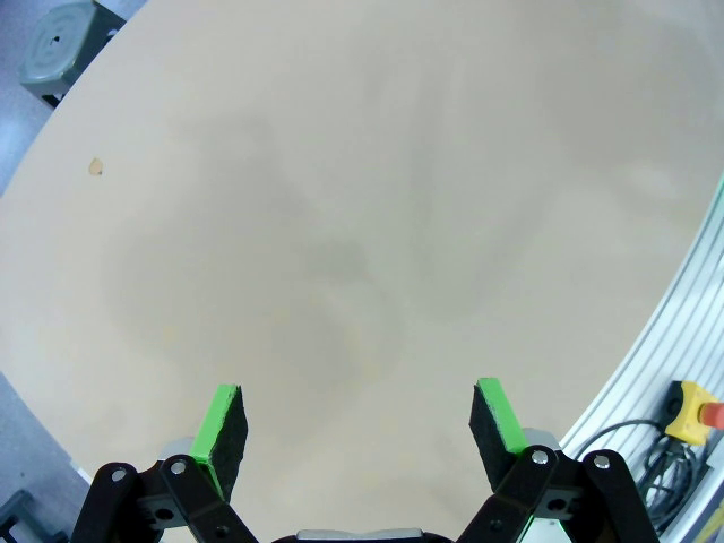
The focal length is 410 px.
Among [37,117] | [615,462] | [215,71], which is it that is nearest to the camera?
[615,462]

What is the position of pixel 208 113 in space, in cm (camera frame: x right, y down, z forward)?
(-13.1, -14.3, 32.0)

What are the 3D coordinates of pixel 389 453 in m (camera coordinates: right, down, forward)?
(0.025, 0.148, 0.326)

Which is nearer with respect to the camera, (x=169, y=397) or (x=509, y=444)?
(x=509, y=444)

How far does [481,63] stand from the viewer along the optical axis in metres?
0.322

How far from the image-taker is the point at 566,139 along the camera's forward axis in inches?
12.76

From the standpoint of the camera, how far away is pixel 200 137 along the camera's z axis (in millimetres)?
320

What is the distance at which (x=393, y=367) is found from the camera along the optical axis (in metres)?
0.325

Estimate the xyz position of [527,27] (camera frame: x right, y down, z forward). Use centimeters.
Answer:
(16.2, -24.3, 32.2)

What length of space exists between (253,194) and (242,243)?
0.136 ft

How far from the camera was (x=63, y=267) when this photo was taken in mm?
319

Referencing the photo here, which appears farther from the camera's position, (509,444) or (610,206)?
(610,206)

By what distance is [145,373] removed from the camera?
32.2cm

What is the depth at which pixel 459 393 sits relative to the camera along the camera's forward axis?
32.6 centimetres

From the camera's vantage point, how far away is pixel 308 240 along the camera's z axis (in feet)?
1.058

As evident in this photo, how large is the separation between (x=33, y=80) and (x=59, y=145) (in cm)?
84.0

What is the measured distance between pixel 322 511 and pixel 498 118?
0.380 metres

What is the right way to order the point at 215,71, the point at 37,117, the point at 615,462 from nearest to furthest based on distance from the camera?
the point at 615,462
the point at 215,71
the point at 37,117

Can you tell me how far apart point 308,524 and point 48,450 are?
54.85 inches

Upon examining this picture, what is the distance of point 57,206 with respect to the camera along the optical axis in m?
0.318

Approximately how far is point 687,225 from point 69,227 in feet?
2.017

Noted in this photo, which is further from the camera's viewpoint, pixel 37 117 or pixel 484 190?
pixel 37 117

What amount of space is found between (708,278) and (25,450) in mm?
2028
